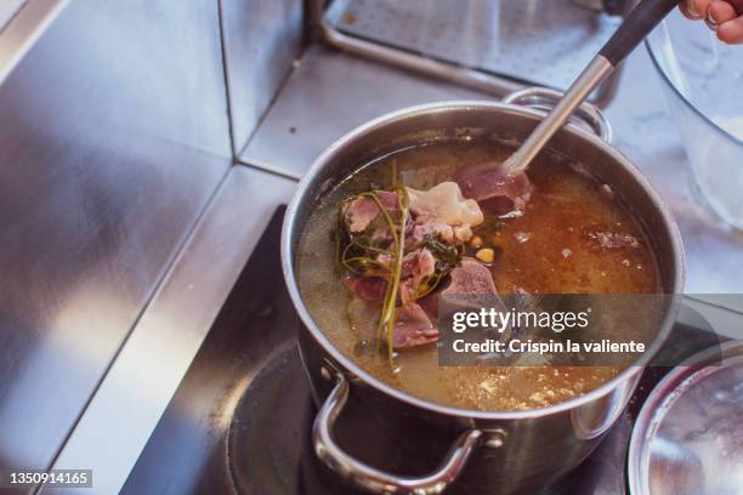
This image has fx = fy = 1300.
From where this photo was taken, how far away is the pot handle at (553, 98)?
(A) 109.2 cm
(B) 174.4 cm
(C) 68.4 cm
(A)
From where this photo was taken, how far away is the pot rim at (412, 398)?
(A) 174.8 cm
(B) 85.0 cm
(B)
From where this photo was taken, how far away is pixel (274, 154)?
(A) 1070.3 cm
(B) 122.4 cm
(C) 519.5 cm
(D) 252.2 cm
(B)
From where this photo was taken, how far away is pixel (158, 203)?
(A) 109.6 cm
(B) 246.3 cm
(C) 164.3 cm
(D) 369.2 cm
(A)
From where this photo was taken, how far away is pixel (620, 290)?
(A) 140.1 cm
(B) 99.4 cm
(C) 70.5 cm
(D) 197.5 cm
(B)
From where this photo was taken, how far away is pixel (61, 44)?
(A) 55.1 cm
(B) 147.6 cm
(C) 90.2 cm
(C)
